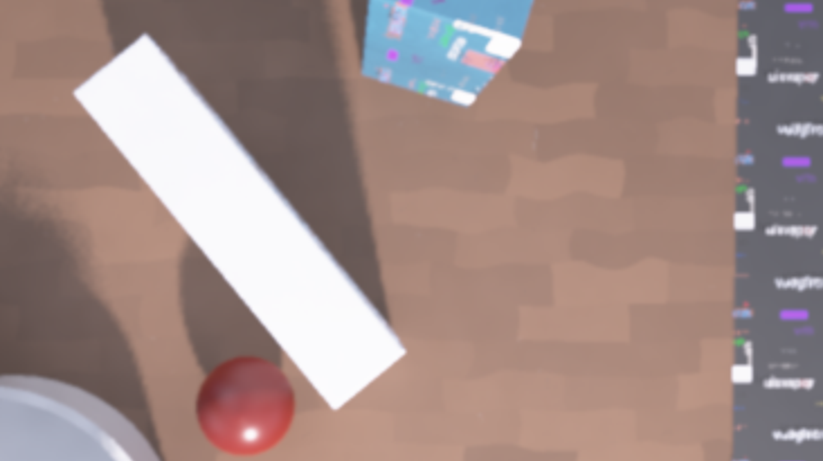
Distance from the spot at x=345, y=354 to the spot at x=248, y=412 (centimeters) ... 6 centimetres
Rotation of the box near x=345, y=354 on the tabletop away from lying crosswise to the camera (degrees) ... 51 degrees
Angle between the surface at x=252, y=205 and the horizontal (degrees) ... 0 degrees
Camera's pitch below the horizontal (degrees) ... 85 degrees
